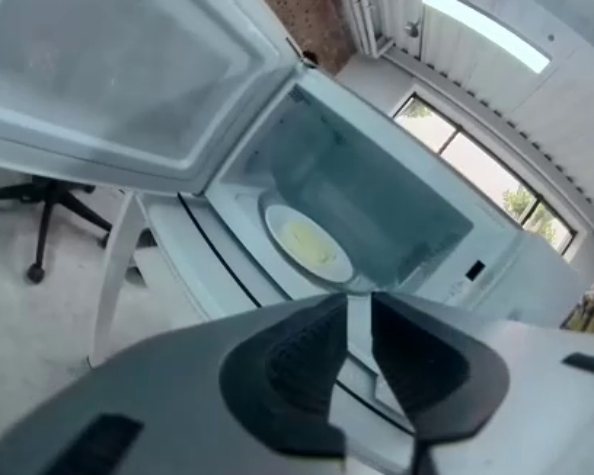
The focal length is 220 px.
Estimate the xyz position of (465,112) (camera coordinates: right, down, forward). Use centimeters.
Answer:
(205.9, -150.8, 190.1)

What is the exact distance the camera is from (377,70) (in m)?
2.283

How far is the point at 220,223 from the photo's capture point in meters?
0.307

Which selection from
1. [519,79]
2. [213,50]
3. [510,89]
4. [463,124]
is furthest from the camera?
[463,124]

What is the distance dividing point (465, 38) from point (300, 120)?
96.01 inches

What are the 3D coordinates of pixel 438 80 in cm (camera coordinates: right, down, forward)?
(171.2, -193.7, 189.1)

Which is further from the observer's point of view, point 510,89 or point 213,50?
point 510,89

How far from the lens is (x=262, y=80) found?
212 millimetres

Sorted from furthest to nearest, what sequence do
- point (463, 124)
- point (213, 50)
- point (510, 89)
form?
1. point (463, 124)
2. point (510, 89)
3. point (213, 50)

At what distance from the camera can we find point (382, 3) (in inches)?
58.38

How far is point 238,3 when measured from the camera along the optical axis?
0.127 m

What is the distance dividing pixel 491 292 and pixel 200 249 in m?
0.306

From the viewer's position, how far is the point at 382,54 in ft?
7.104

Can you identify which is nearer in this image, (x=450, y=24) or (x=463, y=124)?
(x=450, y=24)

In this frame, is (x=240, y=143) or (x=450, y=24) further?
(x=450, y=24)

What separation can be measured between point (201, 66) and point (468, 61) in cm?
277.3

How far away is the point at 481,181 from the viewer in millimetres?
2143

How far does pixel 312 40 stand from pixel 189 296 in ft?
9.055

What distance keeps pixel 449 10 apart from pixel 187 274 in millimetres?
2069

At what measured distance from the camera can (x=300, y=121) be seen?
315mm

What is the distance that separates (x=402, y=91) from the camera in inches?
87.04

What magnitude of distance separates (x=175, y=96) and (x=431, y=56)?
3043 mm

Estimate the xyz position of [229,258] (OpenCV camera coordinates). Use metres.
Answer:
(-0.081, 0.026, 0.276)
